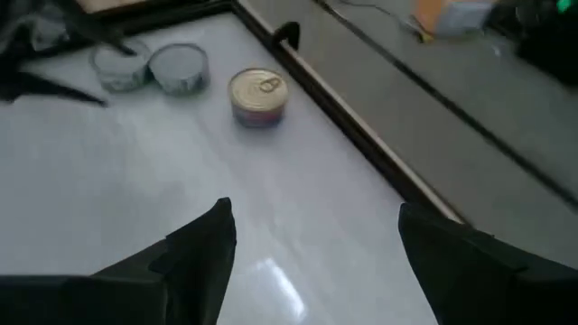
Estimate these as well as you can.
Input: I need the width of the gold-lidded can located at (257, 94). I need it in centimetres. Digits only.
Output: 8
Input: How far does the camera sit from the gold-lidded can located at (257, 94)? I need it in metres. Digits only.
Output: 0.40
